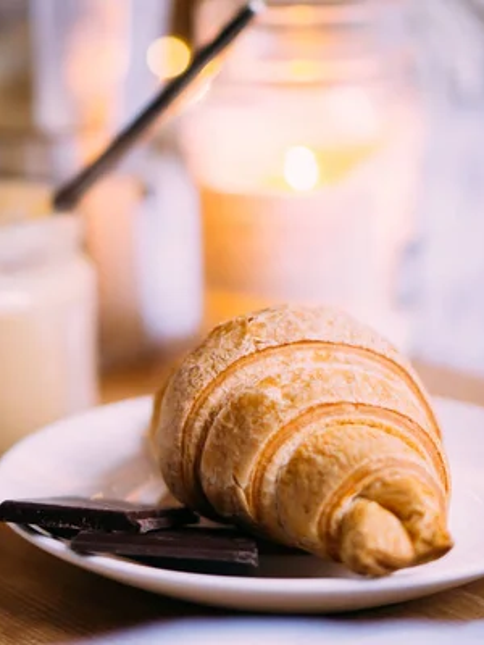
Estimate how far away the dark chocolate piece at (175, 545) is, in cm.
46.9
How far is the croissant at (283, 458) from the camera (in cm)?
48.5
